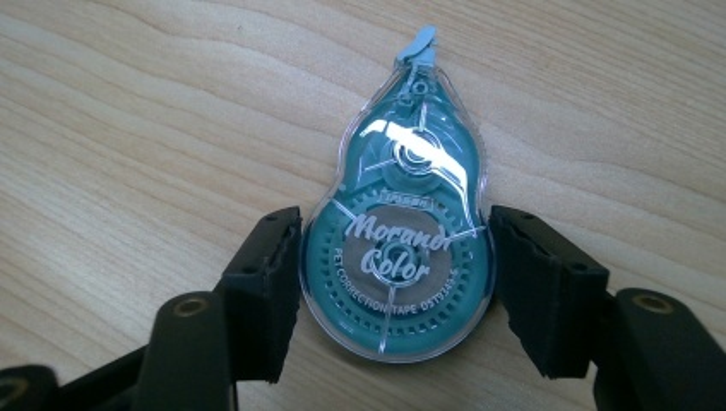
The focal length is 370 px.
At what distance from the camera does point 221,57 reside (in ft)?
0.412

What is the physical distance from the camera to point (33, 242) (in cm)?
11.5

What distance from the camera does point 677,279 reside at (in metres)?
0.112

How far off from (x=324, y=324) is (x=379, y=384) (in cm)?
3.5

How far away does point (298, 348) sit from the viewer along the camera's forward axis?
0.355 feet

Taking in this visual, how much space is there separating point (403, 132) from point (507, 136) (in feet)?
0.161

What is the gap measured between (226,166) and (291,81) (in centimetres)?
3.6

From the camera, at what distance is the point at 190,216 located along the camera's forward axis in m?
0.116

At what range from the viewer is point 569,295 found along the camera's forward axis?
0.067m

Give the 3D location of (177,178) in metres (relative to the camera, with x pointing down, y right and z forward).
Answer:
(-0.008, -0.059, 0.118)

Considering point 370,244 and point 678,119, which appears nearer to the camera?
point 370,244

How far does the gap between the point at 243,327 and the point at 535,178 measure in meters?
0.096

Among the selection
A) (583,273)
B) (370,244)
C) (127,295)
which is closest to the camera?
(583,273)

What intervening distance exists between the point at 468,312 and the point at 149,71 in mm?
125

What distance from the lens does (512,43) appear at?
126 millimetres

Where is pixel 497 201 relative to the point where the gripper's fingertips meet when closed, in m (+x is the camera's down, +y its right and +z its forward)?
(-0.008, 0.033, 0.004)

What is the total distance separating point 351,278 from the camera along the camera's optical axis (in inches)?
3.35

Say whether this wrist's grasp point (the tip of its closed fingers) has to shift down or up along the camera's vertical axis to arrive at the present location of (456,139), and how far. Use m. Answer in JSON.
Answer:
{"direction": "up", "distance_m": 0.022}

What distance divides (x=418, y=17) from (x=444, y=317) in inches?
3.95

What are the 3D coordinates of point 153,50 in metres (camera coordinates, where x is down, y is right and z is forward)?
(-0.053, -0.072, 0.127)

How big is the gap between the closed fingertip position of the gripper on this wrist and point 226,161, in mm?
56

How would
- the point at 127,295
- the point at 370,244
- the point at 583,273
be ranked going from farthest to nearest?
the point at 127,295, the point at 370,244, the point at 583,273

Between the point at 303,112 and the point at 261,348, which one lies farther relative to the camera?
the point at 303,112

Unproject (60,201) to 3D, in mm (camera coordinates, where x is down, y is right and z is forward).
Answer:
(-1, -96, 117)

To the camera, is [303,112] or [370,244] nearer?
[370,244]

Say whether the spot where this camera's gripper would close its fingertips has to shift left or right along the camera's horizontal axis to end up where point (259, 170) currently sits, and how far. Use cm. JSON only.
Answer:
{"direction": "left", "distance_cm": 4.2}

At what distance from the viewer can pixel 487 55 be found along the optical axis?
0.412 feet
